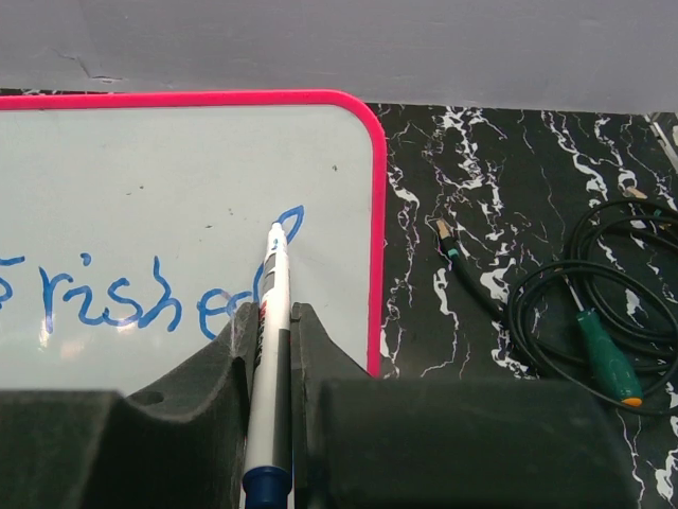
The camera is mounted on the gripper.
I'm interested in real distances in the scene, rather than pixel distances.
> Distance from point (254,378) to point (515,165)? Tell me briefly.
It's about 0.528 m.
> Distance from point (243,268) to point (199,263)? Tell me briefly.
It's about 0.020 m.
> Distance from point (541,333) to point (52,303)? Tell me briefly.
It's about 0.389 m.
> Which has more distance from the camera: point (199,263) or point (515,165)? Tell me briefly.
Point (515,165) is farther.
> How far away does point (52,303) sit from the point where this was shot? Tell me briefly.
I'd say 0.205 m.
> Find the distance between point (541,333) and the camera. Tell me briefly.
The depth is 0.427 m.
